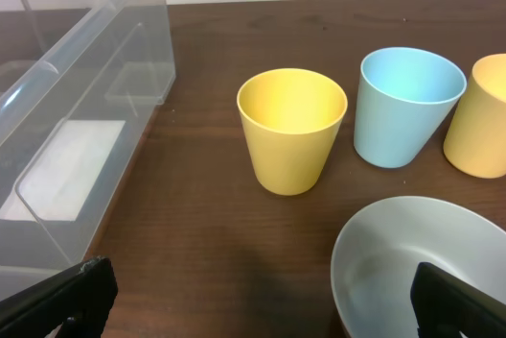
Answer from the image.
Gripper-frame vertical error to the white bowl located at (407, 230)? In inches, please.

down: 2.2 inches

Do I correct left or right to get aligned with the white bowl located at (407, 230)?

right

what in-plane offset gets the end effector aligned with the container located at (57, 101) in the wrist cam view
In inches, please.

left: 4.3 inches, then up: 1.4 inches

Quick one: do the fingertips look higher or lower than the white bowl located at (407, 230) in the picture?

lower

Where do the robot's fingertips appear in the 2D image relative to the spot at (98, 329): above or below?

above

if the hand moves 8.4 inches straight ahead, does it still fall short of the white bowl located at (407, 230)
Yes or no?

no

